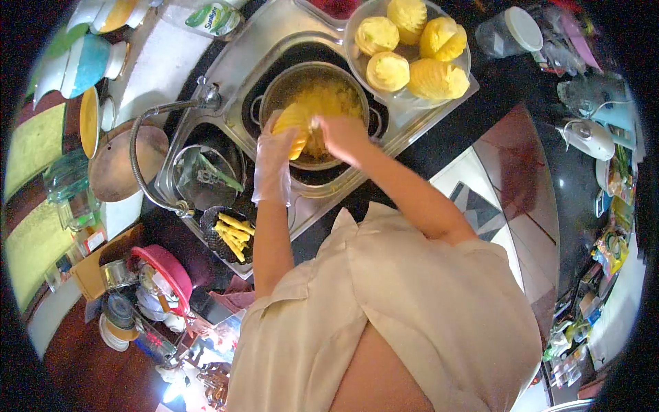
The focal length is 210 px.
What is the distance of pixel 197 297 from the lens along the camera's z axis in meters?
0.879

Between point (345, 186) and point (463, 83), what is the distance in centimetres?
32.9

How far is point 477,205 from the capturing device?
1.180 metres

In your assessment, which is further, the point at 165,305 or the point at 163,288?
the point at 165,305

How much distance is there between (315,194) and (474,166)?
112.9 centimetres

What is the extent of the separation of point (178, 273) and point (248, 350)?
0.672m

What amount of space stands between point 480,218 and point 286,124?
141.7 centimetres

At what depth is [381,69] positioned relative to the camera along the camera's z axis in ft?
0.811

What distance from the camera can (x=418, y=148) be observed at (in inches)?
15.70

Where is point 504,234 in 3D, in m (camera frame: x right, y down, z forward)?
(1.319, 0.175, 1.178)

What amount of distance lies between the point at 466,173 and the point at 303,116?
1.144 m

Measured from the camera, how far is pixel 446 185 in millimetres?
1158

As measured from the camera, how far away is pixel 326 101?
1.627 feet

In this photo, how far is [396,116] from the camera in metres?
0.397

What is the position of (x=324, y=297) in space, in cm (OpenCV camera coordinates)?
(-0.4, 10.0, 22.8)

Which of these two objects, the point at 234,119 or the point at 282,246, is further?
the point at 234,119

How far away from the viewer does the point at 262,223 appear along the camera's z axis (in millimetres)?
386

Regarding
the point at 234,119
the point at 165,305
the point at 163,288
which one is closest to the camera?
the point at 234,119

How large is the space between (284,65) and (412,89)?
300 mm

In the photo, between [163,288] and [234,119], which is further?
[163,288]

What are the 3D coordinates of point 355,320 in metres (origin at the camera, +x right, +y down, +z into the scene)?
(0.029, 0.115, 0.201)

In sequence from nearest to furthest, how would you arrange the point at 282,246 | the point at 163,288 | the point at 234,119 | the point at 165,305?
the point at 282,246 → the point at 234,119 → the point at 163,288 → the point at 165,305

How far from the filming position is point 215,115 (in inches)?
17.22
